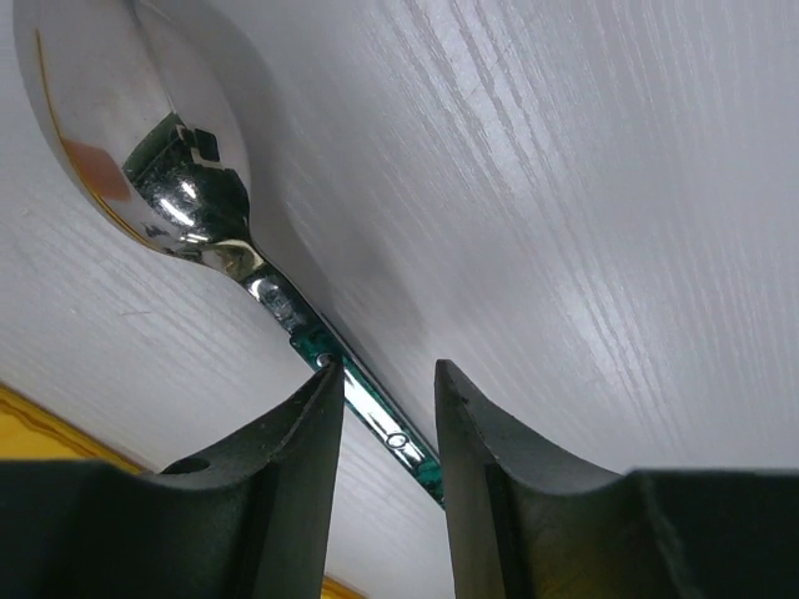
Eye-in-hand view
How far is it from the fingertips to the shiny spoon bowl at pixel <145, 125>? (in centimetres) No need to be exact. 9 centimetres in a straight line.
